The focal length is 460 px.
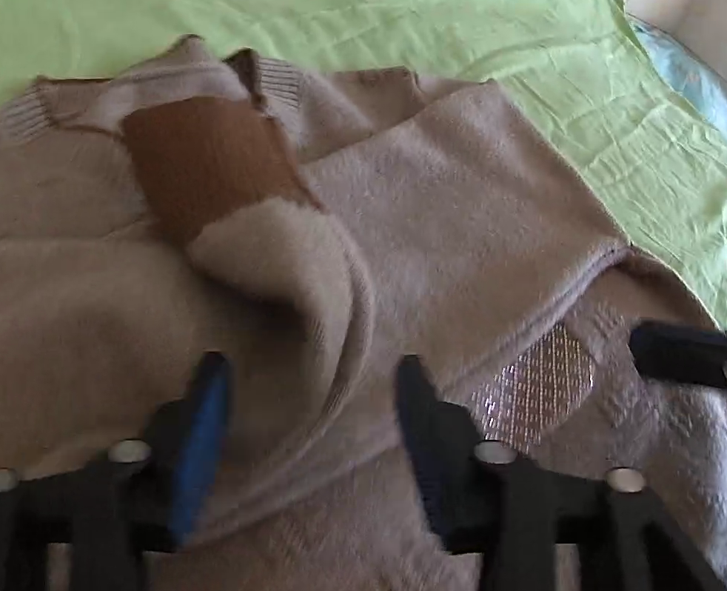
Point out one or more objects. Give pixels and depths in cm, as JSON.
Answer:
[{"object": "beige sweater", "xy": [26, 328], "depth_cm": 11.0}]

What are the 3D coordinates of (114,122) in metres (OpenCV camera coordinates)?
(-0.120, -0.082, 0.186)

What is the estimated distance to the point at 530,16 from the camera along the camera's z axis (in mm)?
400

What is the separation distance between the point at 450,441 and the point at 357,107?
22.9 cm

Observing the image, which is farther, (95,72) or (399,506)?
(95,72)

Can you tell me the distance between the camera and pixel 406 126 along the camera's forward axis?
25.2cm

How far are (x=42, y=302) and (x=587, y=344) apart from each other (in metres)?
0.220

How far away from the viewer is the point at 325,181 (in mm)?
206

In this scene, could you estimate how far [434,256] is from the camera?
7.55 inches

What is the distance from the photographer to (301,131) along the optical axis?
0.783ft

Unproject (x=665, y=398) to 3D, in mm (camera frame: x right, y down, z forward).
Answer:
(158, 57, 196)

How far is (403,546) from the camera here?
0.131 meters

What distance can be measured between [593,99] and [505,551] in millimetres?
408

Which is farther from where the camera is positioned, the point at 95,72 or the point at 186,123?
the point at 95,72

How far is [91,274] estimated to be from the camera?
12.8 cm

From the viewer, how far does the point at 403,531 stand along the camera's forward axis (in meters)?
0.133

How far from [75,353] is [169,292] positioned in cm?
3.6

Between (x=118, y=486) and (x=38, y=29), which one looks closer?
(x=118, y=486)
